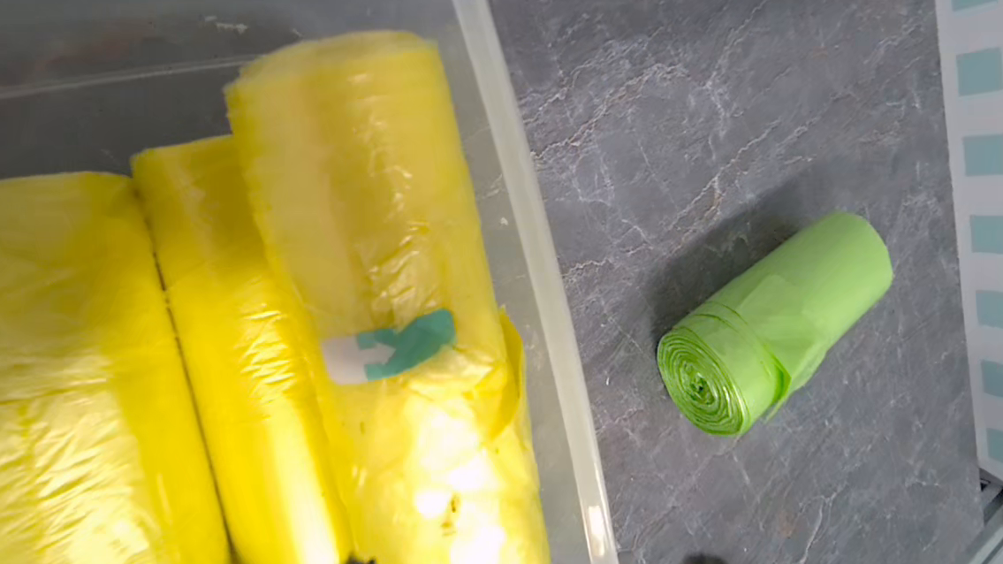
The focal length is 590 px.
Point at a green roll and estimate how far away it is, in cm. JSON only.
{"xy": [748, 347], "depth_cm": 25.1}
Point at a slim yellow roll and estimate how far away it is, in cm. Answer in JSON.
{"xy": [247, 347], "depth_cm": 14.8}
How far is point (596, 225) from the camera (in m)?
0.260
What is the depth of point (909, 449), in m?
0.407
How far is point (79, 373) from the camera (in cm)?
12.7
